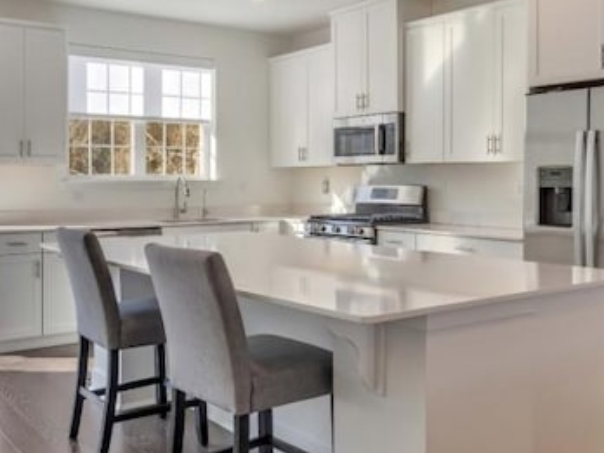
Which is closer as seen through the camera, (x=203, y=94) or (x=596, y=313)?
(x=596, y=313)

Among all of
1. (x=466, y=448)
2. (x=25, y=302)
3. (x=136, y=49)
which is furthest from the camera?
(x=136, y=49)

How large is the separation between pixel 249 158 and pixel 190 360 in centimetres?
436

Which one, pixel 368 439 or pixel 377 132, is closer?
pixel 368 439

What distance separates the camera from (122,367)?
3394 millimetres

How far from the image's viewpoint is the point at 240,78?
6.31 m

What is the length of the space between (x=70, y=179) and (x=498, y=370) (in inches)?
159

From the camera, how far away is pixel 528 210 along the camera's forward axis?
4.04 m

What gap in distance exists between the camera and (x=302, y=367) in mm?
2213

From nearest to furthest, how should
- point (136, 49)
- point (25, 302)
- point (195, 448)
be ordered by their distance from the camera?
point (195, 448), point (25, 302), point (136, 49)

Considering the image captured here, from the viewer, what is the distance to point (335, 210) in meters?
6.32

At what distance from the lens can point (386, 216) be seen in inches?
216

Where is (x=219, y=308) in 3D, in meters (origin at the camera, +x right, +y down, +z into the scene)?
(-0.25, 0.24, 2.03)

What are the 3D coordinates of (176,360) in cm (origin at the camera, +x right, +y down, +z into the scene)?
(-43, 46, 231)

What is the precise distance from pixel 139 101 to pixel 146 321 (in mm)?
3257

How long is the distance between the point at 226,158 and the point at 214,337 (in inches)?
171

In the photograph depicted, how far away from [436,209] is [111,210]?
2634 mm

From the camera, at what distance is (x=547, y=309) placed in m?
2.31

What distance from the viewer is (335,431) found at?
223 cm

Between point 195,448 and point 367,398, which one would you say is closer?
point 367,398

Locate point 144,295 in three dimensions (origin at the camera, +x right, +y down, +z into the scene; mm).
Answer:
(-802, 355, 3403)

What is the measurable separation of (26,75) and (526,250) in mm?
3568

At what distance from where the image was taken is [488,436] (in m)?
2.15
